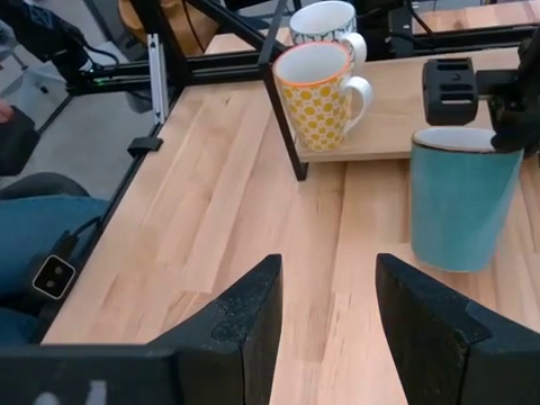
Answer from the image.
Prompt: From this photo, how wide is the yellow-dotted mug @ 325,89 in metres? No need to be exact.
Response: 0.09 metres

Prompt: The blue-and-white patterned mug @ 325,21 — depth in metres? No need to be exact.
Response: 0.44 metres

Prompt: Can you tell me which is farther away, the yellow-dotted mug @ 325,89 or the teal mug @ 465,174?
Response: the yellow-dotted mug

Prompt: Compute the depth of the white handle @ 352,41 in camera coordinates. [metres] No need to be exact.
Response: 0.43 metres

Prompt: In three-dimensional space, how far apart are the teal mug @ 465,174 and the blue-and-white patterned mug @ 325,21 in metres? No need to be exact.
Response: 0.27 metres

